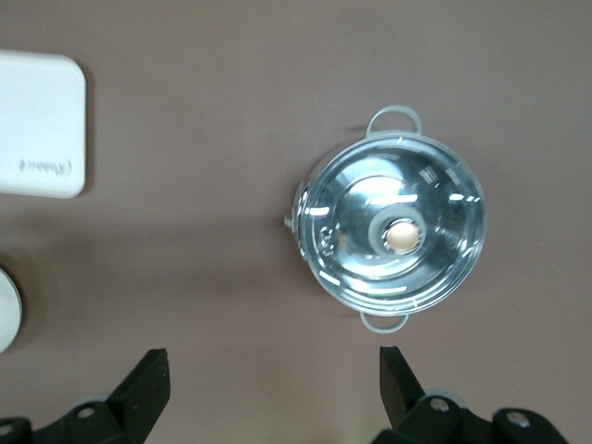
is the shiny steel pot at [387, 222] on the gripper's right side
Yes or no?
Yes.
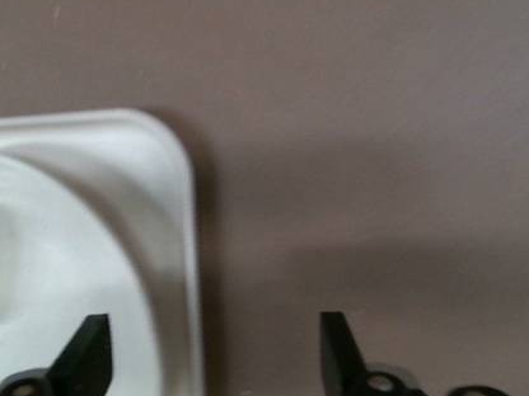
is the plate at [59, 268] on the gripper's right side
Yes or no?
No.
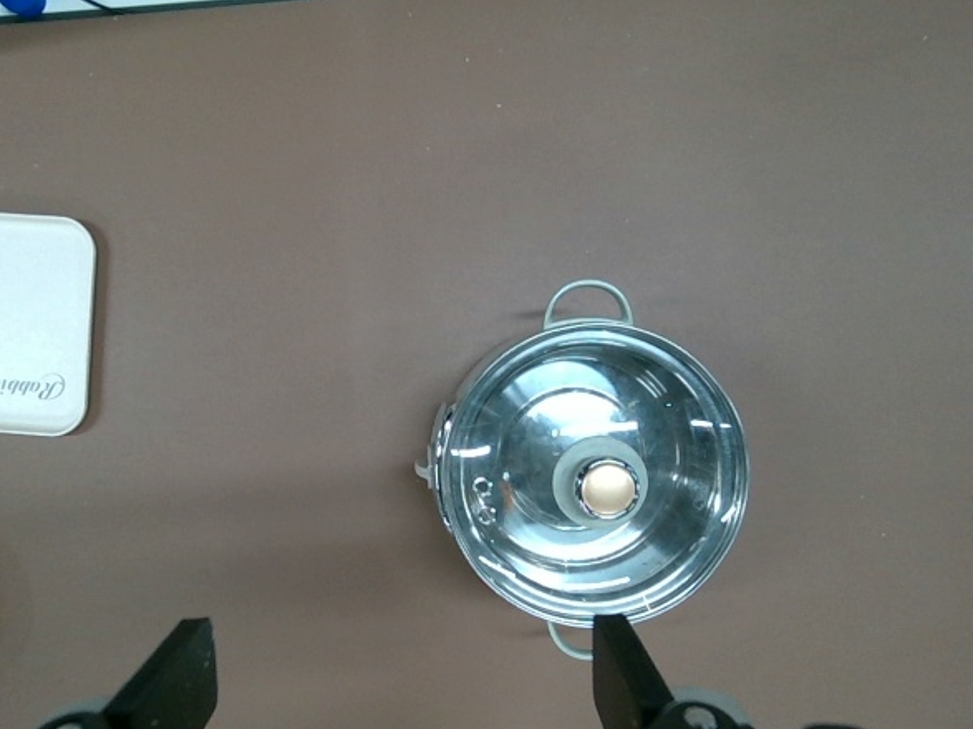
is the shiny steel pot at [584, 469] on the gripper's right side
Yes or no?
Yes.
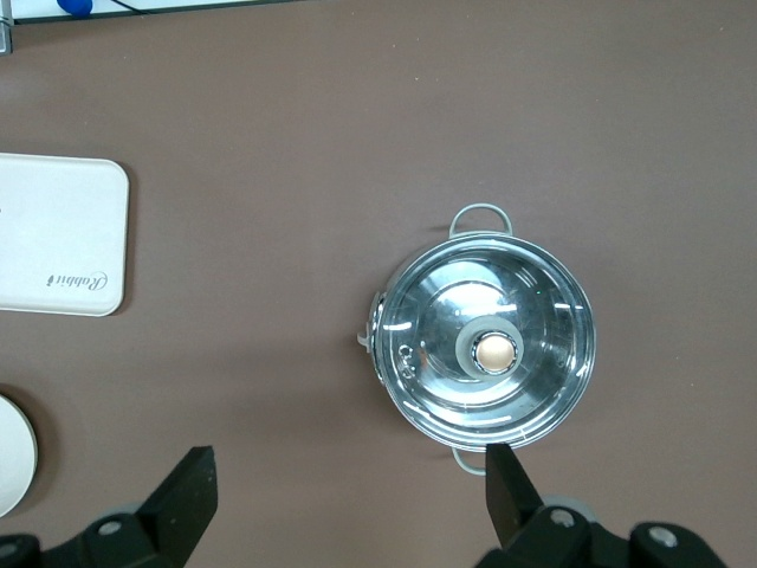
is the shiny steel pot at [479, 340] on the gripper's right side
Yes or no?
Yes.
